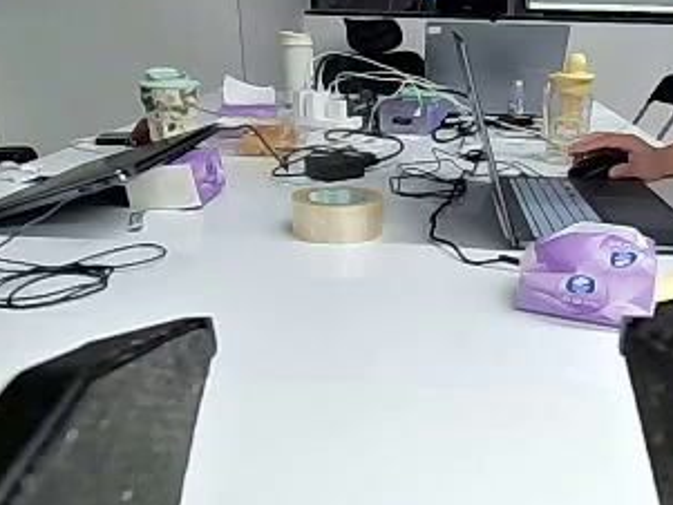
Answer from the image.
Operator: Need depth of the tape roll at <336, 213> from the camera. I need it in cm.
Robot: 76.9 cm
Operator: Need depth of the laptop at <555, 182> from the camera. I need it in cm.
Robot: 97.1 cm
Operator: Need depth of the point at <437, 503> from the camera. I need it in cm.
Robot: 36.2 cm
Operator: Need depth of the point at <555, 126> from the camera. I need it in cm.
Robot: 108.9 cm
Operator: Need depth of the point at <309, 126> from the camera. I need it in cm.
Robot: 132.0 cm
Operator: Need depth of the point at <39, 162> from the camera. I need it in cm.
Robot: 115.0 cm
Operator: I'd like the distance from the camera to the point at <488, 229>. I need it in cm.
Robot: 81.4 cm
